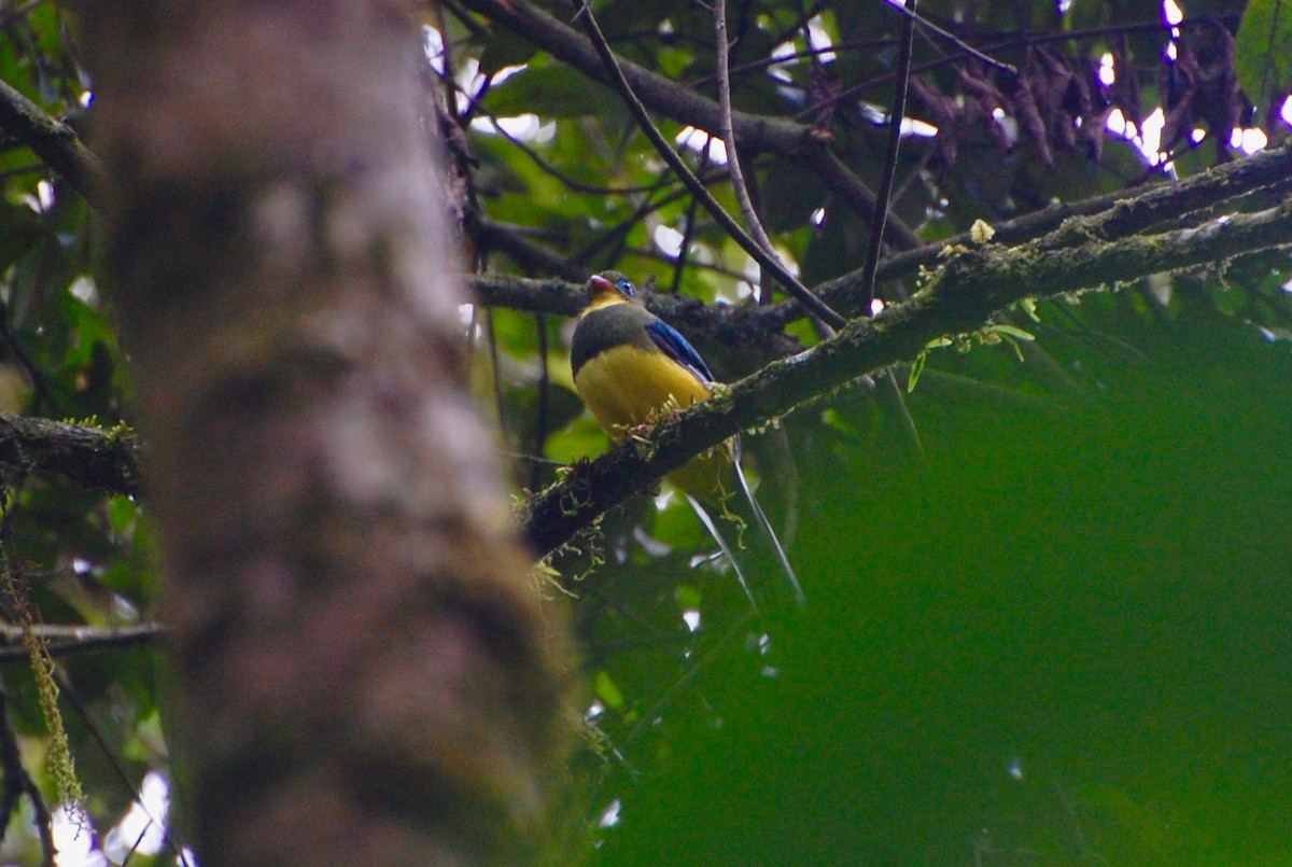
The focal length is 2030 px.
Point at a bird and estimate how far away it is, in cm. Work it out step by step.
Pixel: (655, 388)
Edge pixels: (588, 279), (800, 605)
Size in the image = sqrt((800 - 588)^2 + (605 - 279)^2) = 389 px
Physical size: about 25.0 cm
Depth = focal length * physical size / size in the image = 2030 * 25.0 / 389 = 130.5 cm
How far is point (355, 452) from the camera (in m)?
0.592
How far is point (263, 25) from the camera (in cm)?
61.0
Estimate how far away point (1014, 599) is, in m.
0.612
